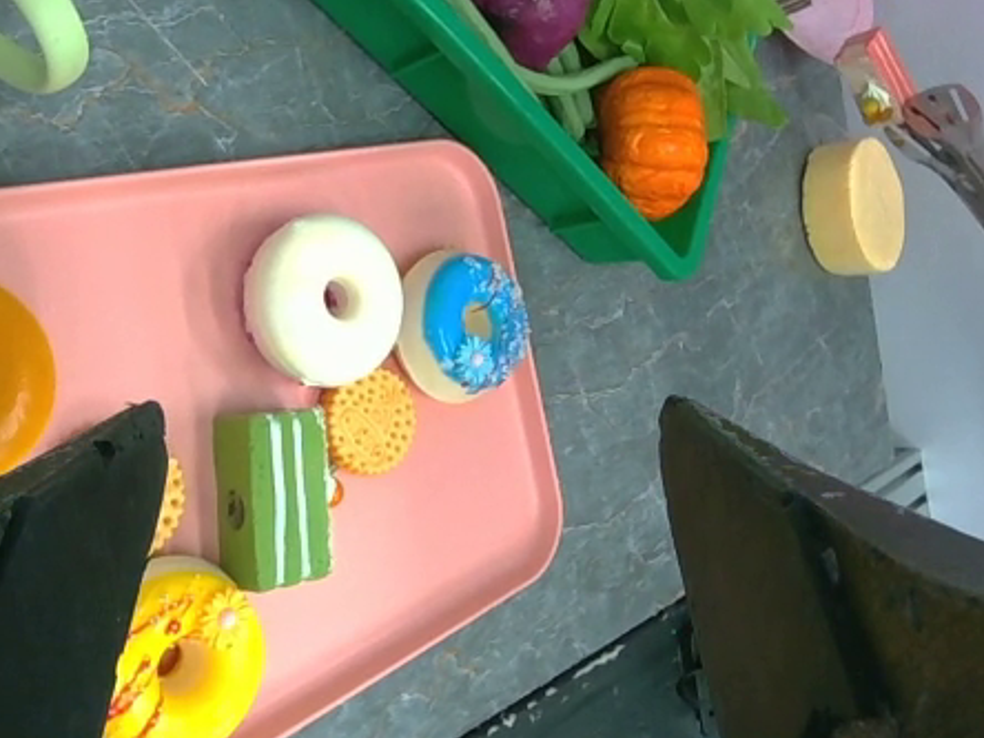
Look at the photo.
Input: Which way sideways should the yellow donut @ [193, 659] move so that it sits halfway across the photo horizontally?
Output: right
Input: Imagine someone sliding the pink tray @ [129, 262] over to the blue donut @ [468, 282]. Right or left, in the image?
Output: right
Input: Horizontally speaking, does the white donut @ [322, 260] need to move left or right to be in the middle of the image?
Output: right
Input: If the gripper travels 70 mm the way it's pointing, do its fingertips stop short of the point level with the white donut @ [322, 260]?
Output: Yes.
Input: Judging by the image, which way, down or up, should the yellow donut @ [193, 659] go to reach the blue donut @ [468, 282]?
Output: up
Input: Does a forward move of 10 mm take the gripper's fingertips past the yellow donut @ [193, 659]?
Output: No.
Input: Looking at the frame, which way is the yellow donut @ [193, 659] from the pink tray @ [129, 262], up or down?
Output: down
